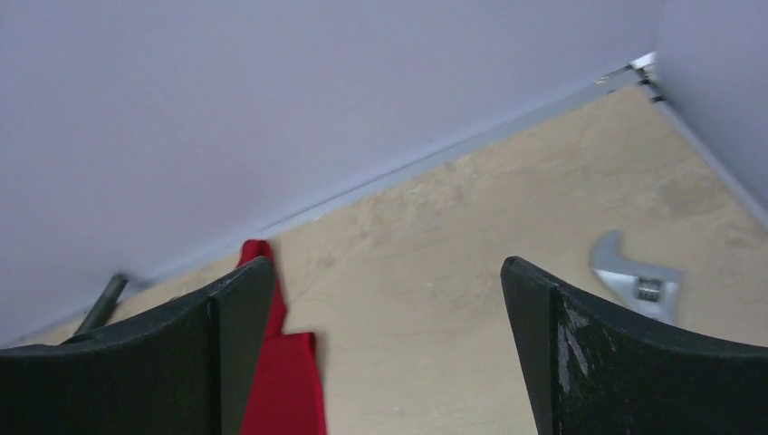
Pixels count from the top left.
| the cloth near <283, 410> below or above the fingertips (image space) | below |
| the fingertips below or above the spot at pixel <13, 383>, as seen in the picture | above |
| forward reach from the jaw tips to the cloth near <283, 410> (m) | 0.021 |
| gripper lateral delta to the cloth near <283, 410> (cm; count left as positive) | 11.0 |
